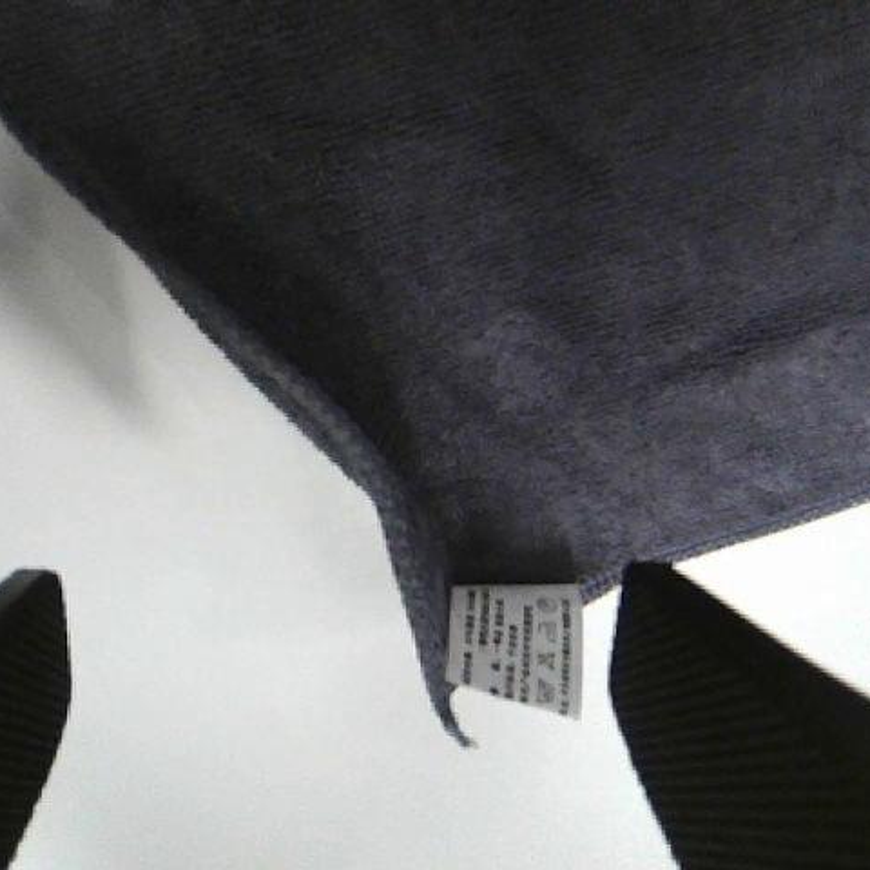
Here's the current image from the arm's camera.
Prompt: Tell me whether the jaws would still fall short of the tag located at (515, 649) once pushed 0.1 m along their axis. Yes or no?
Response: No

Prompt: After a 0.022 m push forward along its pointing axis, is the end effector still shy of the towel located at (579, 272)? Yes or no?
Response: Yes

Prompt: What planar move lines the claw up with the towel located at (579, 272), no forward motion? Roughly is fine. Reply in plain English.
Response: 0.04 m right and 0.04 m up in the end effector's frame.

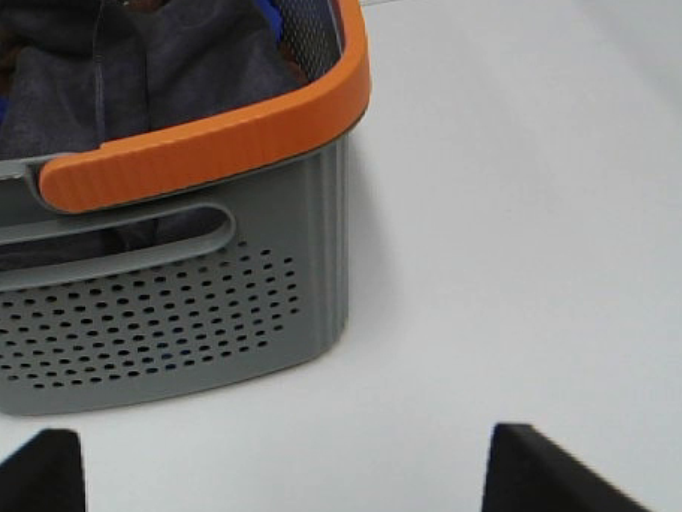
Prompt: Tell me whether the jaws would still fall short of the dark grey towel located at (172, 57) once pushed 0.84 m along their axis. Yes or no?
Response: No

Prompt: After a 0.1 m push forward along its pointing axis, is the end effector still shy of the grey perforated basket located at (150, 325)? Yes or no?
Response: Yes

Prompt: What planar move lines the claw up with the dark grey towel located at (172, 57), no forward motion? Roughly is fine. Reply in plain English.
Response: 0.07 m left and 0.04 m up in the end effector's frame.

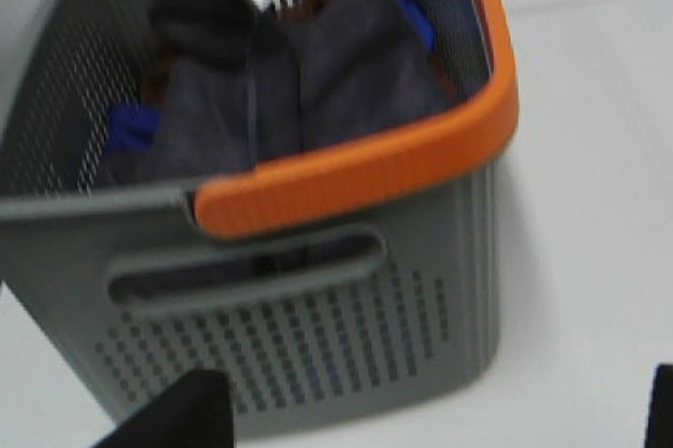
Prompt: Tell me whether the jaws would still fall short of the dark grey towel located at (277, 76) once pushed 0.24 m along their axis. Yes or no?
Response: Yes

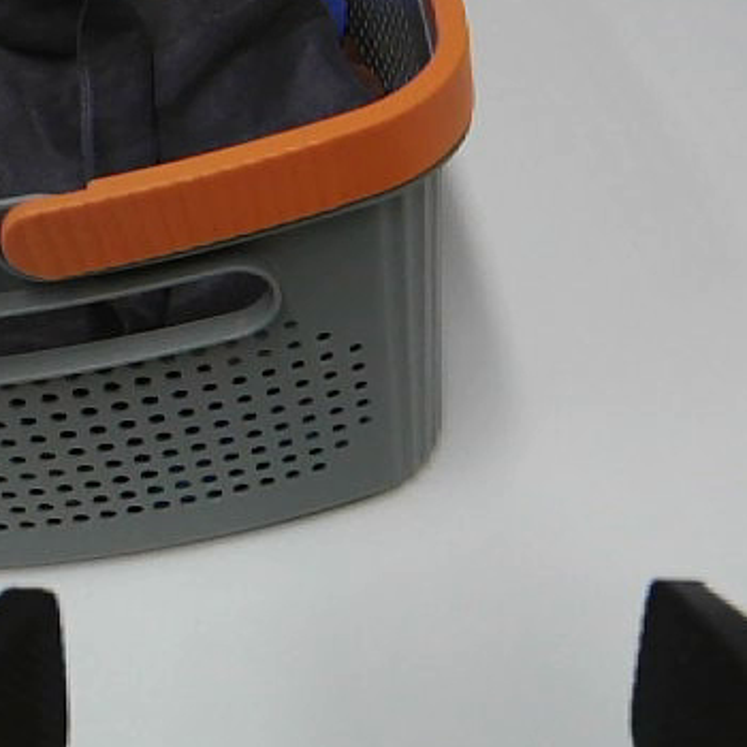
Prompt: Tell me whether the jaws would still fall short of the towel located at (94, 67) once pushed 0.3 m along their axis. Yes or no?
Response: Yes

